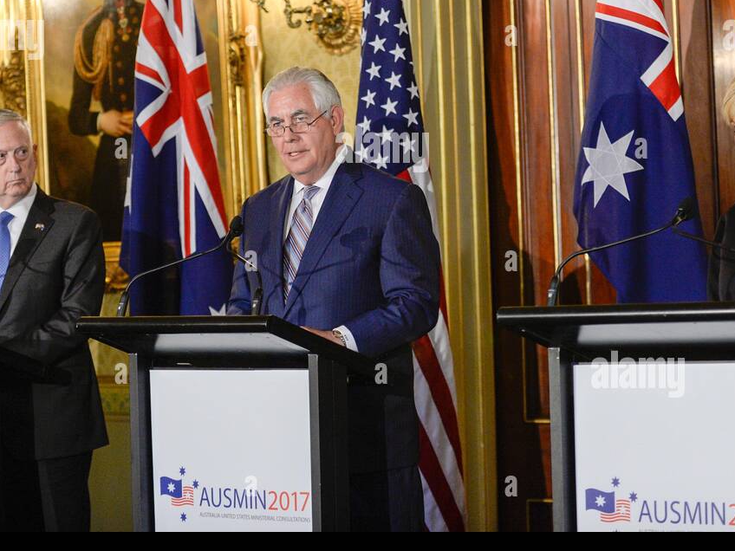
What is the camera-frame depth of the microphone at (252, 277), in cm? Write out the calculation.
Edges: (246, 251), (255, 315)
True size across the view ≈ 15.8 cm
Apparent size = sqrt((255 - 246)^2 + (315 - 251)^2) = 65 px
Focal length ≈ 1310 px
Depth = focal length * true size / apparent size = 1310 * 15.8 / 65 = 318.4 cm
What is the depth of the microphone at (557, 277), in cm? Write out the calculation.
Edges: (547, 289), (694, 201)
True size across the view ≈ 37.8 cm
Apparent size = sqrt((694 - 547)^2 + (289 - 201)^2) = 171 px
Depth = focal length * true size / apparent size = 1310 * 37.8 / 171 = 289.6 cm
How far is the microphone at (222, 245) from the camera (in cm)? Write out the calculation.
Edges: (117, 306), (240, 233)
True size across the view ≈ 36.7 cm
Apparent size = sqrt((240 - 117)^2 + (306 - 233)^2) = 143 px
Depth = focal length * true size / apparent size = 1310 * 36.7 / 143 = 336.2 cm
